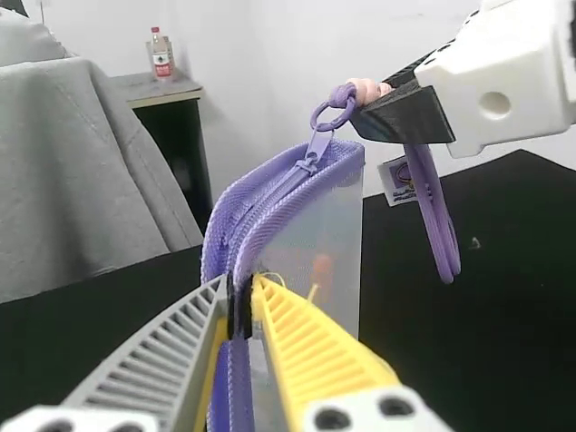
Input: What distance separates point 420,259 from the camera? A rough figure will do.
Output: 0.52 m
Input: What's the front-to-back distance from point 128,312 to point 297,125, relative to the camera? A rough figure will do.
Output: 0.97 m
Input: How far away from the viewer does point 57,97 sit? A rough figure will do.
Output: 0.57 m
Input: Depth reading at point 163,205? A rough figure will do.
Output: 0.66 m
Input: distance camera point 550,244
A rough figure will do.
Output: 0.52 m
